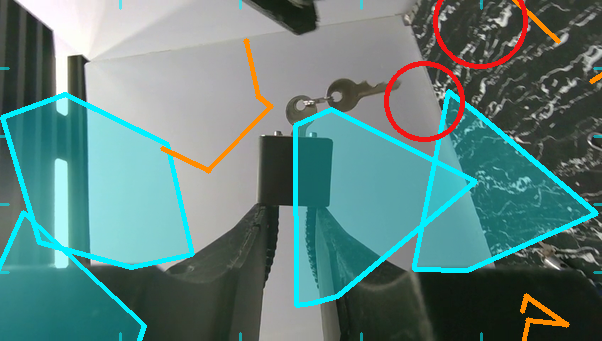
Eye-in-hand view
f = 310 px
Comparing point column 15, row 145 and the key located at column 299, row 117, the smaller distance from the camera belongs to the key located at column 299, row 117.
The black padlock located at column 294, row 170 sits 14 cm from the camera.
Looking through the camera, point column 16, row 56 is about 196 cm away.
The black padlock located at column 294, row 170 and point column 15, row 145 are 242 cm apart.
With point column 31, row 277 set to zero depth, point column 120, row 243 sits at 73 cm.
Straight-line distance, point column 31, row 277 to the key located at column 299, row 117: 12 cm.
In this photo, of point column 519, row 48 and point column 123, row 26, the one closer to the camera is point column 519, row 48.
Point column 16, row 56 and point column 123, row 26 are 183 cm apart.
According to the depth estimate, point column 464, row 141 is 76 cm from the camera.
